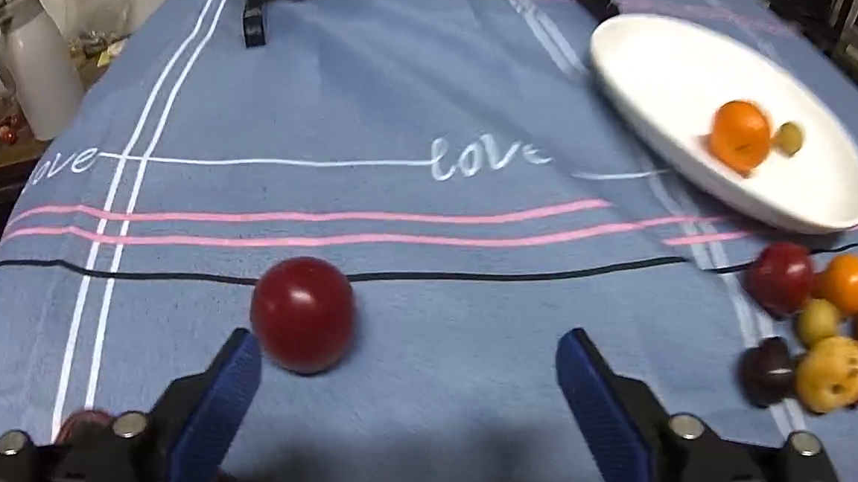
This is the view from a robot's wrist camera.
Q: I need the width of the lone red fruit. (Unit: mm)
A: About 37 mm
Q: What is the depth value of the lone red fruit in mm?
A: About 146 mm
